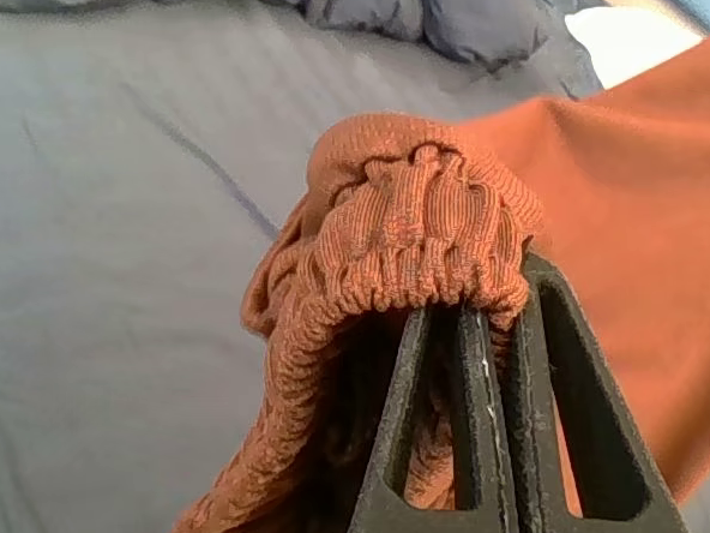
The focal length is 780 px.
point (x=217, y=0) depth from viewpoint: 1.15 m
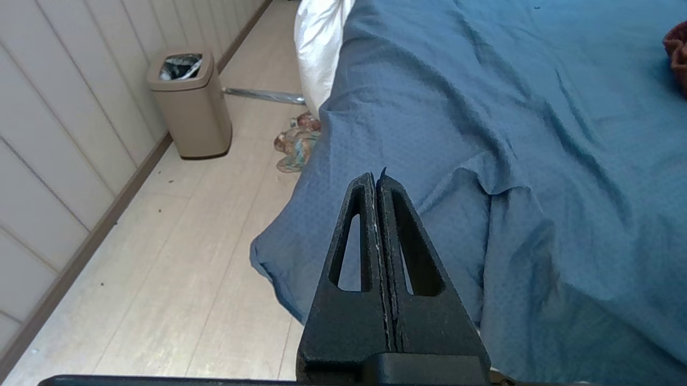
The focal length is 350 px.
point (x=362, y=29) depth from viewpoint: 0.48 m
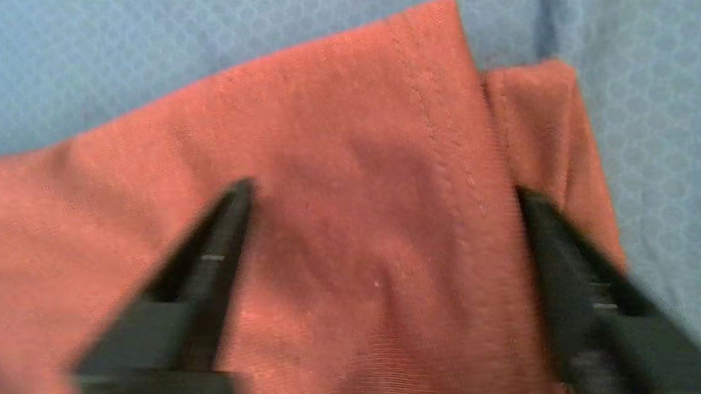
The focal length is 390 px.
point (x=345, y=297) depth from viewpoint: 0.12 m
